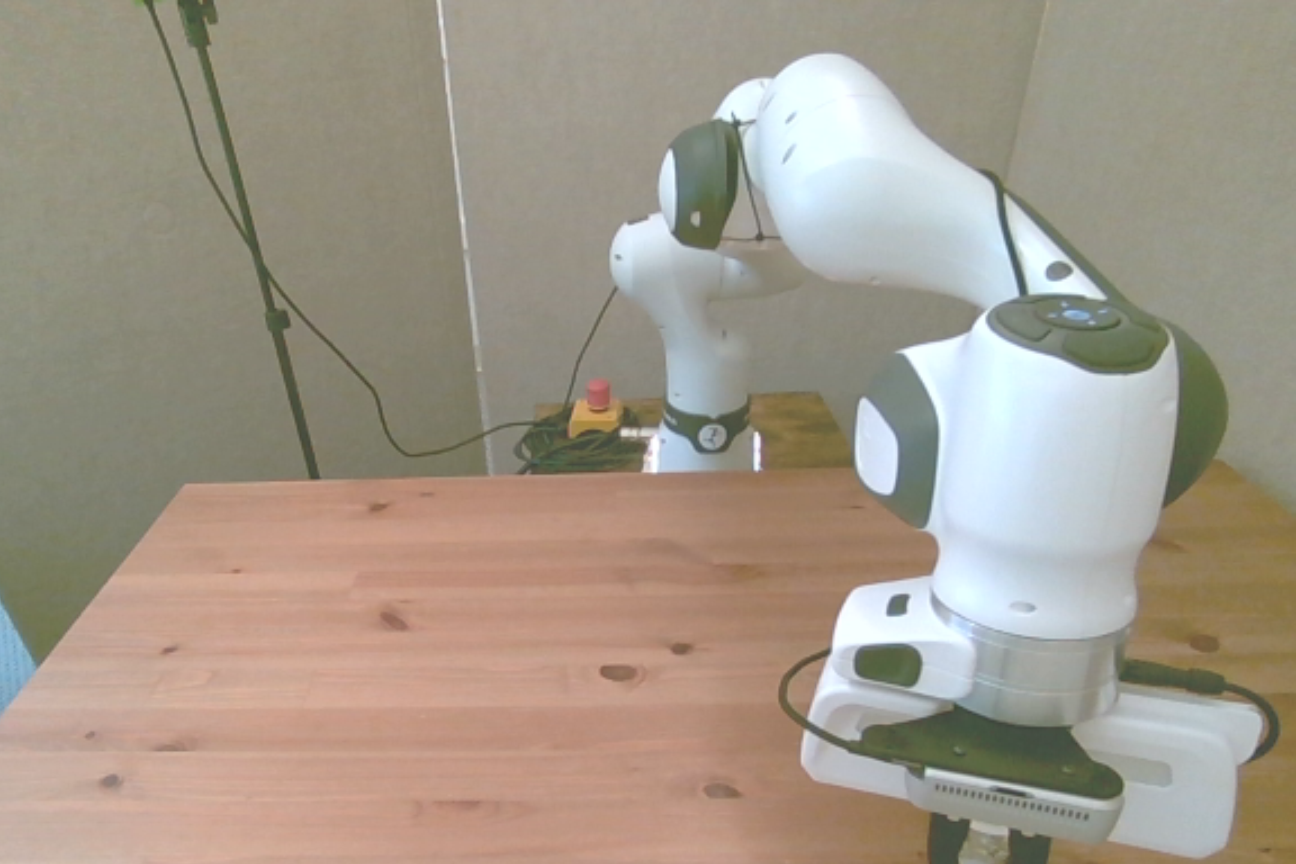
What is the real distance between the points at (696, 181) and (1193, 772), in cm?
53.9
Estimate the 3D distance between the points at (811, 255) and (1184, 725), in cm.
36.5
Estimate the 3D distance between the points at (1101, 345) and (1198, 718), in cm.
18.3
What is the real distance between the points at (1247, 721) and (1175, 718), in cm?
3.1
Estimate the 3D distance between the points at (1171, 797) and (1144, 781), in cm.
1.3
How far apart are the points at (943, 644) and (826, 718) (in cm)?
8.3
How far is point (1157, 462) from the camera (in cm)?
35.0
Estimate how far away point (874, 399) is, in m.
0.45
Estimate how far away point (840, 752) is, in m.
0.47
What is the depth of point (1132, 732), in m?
0.41
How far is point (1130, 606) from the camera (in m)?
0.38
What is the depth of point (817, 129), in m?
0.58
